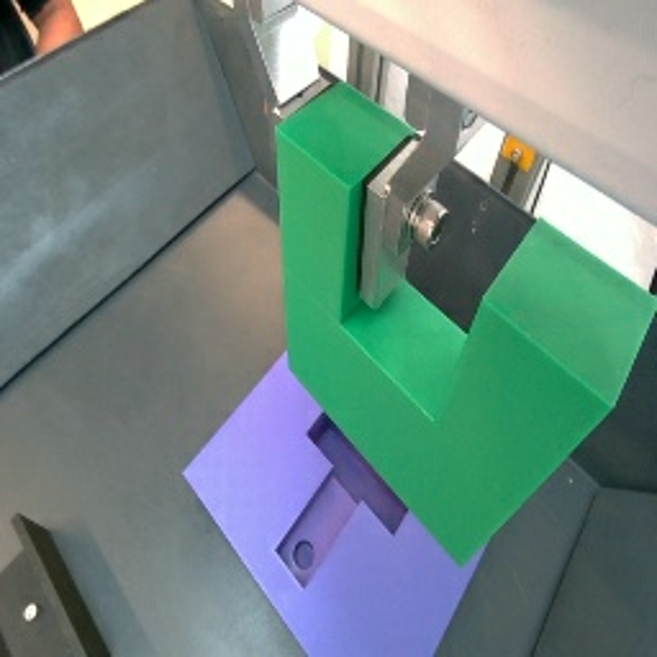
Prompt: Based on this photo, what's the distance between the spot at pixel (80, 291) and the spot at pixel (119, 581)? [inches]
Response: 10.4 in

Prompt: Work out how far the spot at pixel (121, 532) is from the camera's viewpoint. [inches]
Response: 15.4 in

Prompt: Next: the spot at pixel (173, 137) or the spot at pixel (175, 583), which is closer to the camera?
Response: The spot at pixel (175, 583)

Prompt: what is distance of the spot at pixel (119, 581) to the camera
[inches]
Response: 14.7 in

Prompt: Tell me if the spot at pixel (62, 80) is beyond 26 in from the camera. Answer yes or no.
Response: No

